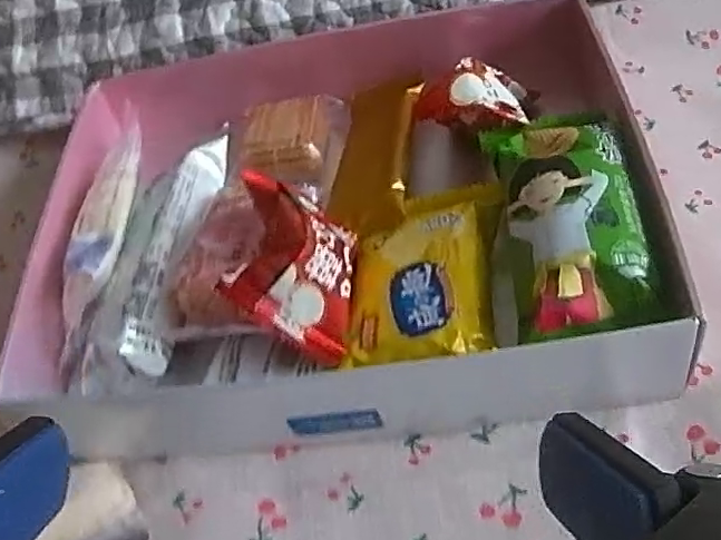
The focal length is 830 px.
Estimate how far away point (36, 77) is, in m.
0.449
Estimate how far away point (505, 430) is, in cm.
27.7
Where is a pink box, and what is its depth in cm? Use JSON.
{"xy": [548, 41], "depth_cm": 38.0}
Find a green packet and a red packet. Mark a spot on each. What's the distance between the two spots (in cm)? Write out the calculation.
Green packet: pixel (573, 243), depth: about 26.7 cm
Red packet: pixel (474, 97), depth: about 33.6 cm
Gap in the image plane: about 6.2 cm
Depth gap = 33.6 - 26.7 = 6.9 cm
Distance = sqrt(gap in the image plane^2 + depth gap^2) = sqrt(6.2^2 + 6.9^2) = 9.3 cm
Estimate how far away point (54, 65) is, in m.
0.448
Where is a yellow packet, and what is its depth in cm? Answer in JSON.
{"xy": [425, 273], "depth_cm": 30.1}
